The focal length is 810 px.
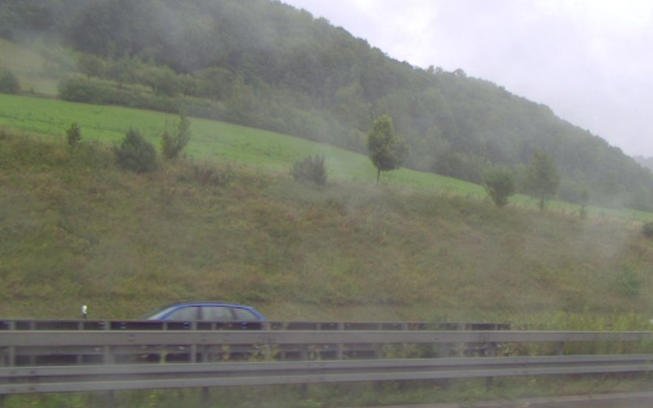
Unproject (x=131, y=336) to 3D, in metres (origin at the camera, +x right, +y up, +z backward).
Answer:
(-2.55, -1.65, -10.40)

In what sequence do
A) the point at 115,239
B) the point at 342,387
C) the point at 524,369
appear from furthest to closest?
the point at 115,239 > the point at 524,369 > the point at 342,387

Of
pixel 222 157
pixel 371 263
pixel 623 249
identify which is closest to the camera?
pixel 371 263

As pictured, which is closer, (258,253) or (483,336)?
(483,336)

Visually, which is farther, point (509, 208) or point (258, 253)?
point (509, 208)

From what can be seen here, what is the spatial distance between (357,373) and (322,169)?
4213 cm

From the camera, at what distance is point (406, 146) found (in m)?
57.8

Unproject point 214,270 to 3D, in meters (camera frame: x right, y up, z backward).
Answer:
(-5.06, -2.91, -36.61)

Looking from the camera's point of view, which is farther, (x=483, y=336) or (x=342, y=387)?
(x=483, y=336)

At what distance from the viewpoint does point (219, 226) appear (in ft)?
138

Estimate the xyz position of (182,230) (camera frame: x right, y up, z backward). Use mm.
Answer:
(-7138, -1260, -40185)

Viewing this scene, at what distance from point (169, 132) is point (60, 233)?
50.1ft

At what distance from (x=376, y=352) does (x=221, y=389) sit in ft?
8.10

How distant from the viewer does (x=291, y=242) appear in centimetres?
4328

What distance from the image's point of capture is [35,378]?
31.4ft

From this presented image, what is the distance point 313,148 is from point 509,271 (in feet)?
49.1

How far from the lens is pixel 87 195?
4152 cm

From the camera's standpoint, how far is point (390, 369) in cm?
1215

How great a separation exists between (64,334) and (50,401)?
83 centimetres

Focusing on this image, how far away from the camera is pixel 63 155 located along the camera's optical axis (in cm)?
4465

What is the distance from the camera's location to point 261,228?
4361 cm

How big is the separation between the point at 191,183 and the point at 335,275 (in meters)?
11.1

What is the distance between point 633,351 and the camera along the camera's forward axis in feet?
49.1
